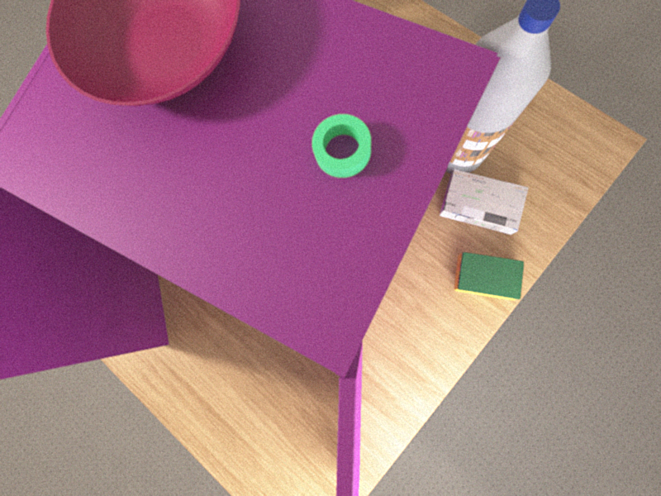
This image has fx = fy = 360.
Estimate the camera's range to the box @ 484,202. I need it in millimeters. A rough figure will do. 582
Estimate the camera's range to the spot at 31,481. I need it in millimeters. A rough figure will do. 1283
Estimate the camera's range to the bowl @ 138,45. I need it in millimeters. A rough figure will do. 362
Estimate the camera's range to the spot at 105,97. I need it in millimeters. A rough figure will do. 324
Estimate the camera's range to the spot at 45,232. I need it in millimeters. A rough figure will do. 434
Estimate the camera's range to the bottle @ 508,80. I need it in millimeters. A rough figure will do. 380
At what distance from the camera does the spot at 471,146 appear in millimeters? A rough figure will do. 516
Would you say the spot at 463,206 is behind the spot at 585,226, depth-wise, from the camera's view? No
